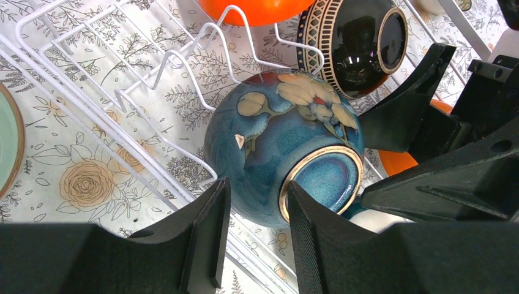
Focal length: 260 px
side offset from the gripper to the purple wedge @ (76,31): Not in frame
bowls (x, y): (270,141)
